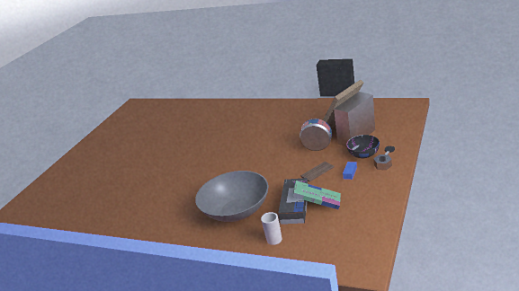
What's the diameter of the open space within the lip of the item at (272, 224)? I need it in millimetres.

30 mm

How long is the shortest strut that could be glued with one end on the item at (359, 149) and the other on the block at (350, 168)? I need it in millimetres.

22 mm

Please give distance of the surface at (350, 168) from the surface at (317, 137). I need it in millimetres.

146 mm

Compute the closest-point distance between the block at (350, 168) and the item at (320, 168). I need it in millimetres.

36 mm

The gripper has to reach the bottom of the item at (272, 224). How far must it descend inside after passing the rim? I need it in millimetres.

61 mm

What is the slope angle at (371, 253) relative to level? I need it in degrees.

0°

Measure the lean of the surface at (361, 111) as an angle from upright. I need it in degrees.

0°

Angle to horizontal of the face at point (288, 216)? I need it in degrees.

88°

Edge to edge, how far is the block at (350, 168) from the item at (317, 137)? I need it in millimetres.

97 mm

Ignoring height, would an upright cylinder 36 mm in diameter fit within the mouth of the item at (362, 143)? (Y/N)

Y

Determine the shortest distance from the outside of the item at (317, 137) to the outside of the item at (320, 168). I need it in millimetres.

55 mm

